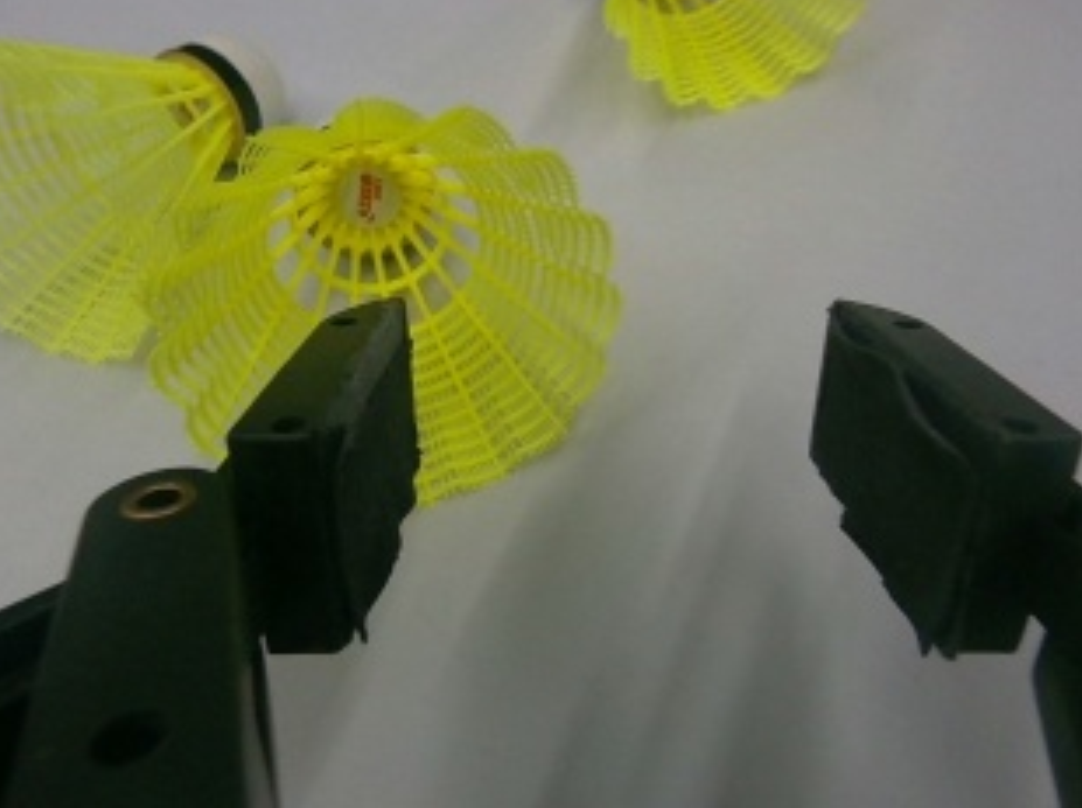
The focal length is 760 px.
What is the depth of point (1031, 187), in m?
0.157
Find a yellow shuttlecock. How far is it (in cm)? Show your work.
Position in the image: (29, 148)
Endpoints: (41, 346), (55, 45)
Size in pixels = √((55 - 41)² + (346 - 45)²) = 301 px
Real size ≈ 6.1 cm
Depth = focal length × real size / size in pixels = 760 × 6.1 / 301 = 15.4 cm
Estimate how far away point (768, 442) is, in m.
0.130
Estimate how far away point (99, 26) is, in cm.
24.3
